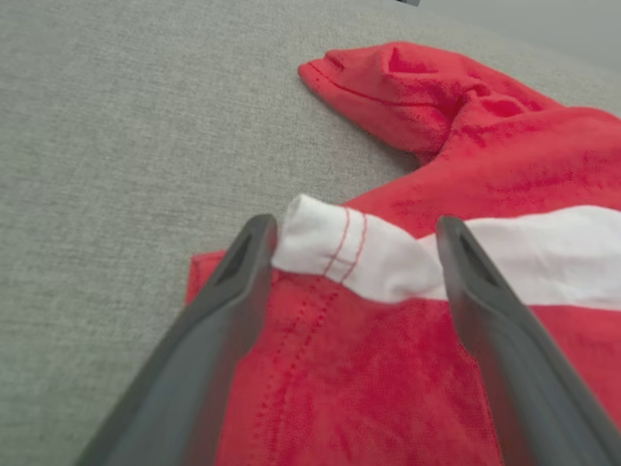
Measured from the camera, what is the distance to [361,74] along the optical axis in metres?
0.164

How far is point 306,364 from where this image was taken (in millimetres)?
113

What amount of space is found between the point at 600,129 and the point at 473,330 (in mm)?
93

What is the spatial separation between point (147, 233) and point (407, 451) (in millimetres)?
93

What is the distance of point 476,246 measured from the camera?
0.288 ft

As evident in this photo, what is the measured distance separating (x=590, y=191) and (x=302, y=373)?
97 mm

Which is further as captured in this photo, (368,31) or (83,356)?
(368,31)

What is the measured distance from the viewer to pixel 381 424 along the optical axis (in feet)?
0.338

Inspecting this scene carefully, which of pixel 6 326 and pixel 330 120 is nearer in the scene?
pixel 6 326

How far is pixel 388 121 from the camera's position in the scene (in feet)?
0.523

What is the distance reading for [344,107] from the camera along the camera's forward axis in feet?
0.581

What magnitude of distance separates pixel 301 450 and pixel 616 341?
80mm

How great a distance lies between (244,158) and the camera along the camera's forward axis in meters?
0.159

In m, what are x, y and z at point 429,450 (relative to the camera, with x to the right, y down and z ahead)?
(0.028, 0.050, 0.098)

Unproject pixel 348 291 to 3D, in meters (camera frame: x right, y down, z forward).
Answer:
(0.011, 0.016, 0.117)

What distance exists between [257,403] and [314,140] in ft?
0.340

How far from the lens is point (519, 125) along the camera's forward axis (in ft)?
0.426

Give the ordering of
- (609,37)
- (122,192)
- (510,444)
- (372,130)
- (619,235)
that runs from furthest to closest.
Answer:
(609,37), (372,130), (122,192), (619,235), (510,444)

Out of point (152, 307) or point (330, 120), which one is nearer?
point (152, 307)

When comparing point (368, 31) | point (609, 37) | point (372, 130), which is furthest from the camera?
point (609, 37)

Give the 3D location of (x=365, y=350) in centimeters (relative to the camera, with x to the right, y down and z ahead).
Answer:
(1.5, 3.1, 11.4)

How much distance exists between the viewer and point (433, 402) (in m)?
0.103

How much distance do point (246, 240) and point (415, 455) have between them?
0.063m
